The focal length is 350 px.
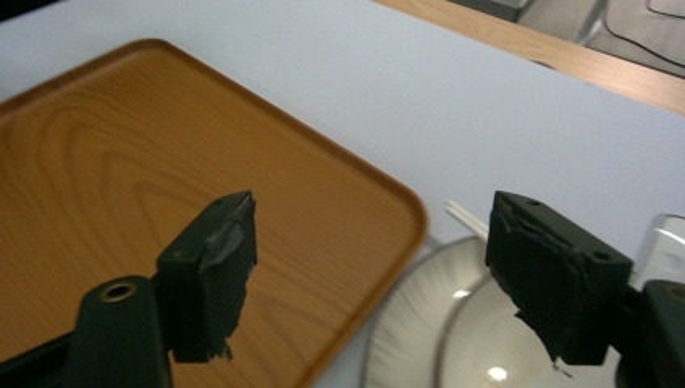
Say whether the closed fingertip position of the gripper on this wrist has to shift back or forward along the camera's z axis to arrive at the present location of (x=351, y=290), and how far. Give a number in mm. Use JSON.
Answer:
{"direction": "forward", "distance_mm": 109}

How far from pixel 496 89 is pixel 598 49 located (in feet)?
5.00

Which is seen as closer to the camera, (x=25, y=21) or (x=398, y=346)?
(x=398, y=346)

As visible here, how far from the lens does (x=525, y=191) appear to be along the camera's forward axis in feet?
0.88

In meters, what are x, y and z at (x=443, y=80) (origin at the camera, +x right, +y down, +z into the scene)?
(0.102, -0.113, 0.350)

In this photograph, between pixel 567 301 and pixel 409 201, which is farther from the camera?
pixel 409 201

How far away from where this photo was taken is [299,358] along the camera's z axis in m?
0.20

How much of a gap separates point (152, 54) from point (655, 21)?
2078mm

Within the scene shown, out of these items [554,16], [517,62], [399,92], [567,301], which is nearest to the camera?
[567,301]

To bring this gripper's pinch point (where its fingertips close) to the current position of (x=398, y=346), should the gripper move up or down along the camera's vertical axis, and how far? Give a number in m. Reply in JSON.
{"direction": "down", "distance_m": 0.076}

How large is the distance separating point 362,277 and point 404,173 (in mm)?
96

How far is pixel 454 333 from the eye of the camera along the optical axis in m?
0.20

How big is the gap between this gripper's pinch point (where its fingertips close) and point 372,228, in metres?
0.14

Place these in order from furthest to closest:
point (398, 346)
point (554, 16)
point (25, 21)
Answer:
point (554, 16) > point (25, 21) > point (398, 346)

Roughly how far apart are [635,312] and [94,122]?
389 millimetres

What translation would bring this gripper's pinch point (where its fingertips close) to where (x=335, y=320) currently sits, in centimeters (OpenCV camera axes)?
(-1.3, 7.0, 9.8)

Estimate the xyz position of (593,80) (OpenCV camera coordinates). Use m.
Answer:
(0.272, -0.122, 0.376)

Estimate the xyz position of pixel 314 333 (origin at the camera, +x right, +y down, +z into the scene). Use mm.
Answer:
(-16, 83, 206)

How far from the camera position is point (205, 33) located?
411 mm

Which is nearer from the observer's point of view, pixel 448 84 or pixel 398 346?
pixel 398 346

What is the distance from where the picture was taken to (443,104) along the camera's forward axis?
329 mm

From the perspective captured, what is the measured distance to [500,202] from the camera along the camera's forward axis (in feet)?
0.30

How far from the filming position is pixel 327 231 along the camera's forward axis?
24.7cm

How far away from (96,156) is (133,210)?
0.250 ft

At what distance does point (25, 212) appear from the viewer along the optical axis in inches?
10.30

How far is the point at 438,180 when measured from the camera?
0.28 meters

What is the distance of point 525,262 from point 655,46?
6.446ft
